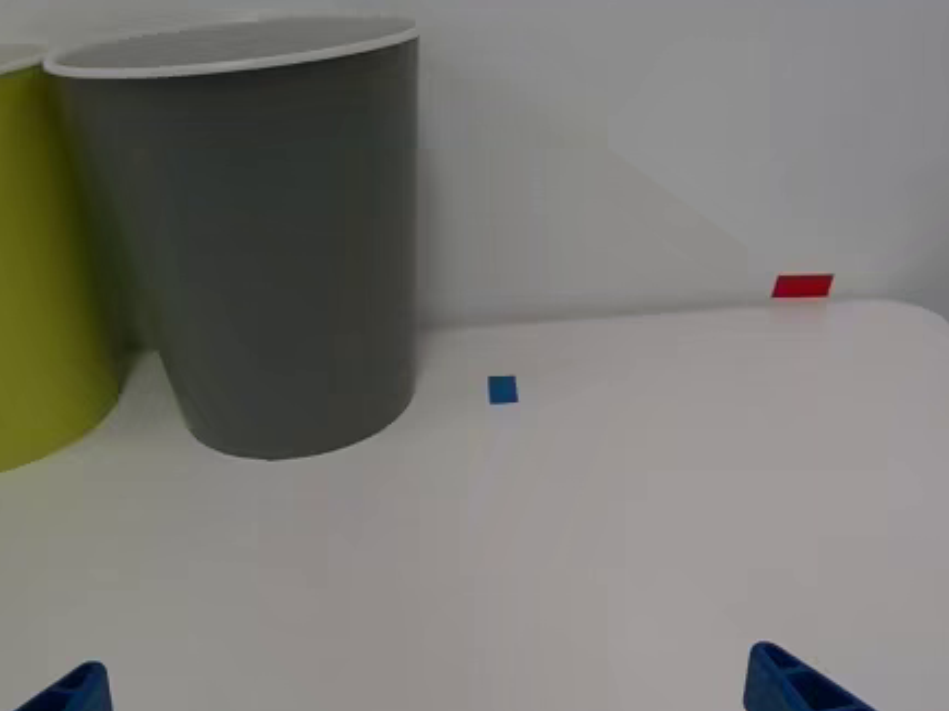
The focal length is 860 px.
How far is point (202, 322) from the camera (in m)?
0.477
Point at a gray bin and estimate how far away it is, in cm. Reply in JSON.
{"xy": [272, 257], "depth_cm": 45.1}
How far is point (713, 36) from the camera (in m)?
0.563
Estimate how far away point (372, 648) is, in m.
0.391
